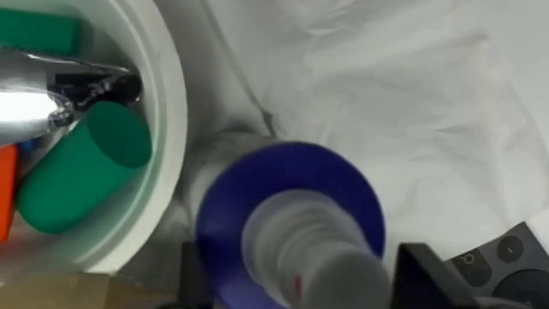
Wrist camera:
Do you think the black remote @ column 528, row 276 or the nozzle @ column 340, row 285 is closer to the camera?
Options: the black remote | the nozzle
the nozzle
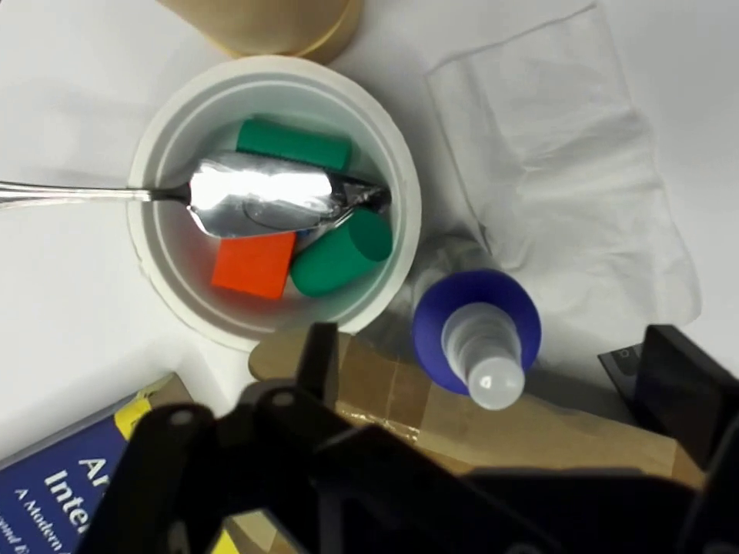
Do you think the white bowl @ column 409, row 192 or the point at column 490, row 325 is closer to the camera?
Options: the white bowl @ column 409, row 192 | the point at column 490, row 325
the point at column 490, row 325
